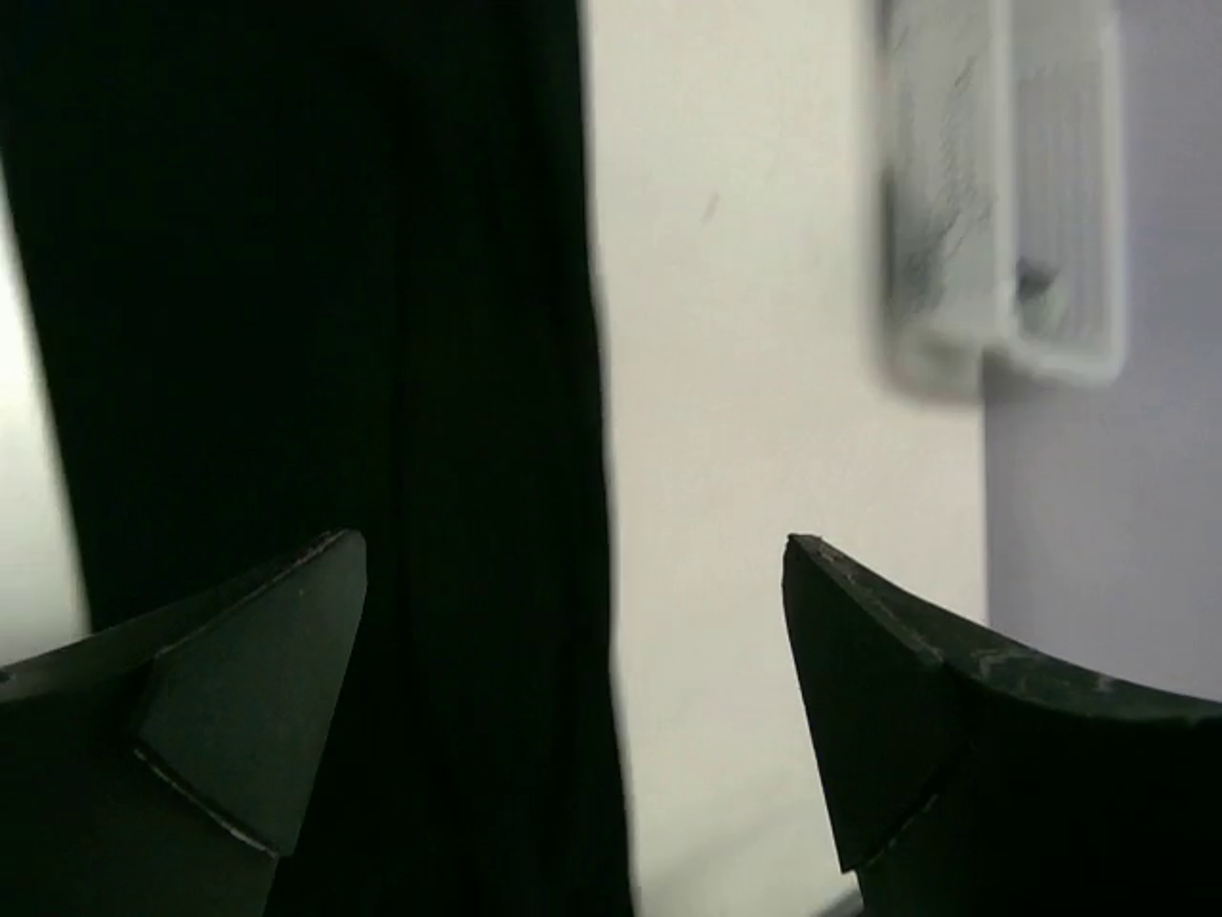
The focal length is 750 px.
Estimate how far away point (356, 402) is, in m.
0.305
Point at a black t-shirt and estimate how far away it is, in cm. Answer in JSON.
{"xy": [306, 285], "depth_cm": 29.3}
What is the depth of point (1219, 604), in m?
0.622
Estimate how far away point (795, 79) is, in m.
0.520
